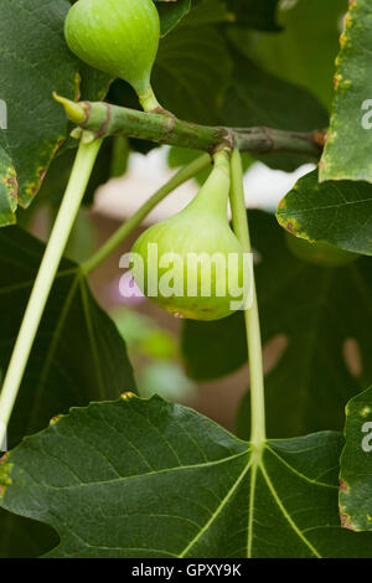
Farther one, the fig on branch at (195, 256) or pixel (81, 278)?
Answer:
Probably pixel (81, 278).
More than 300 mm between the camera and the fig stem at (248, 313)? True or false?
Answer:
true
How far is pixel (246, 15) from where the picture was taken?
Answer:
Looks like 625 mm.
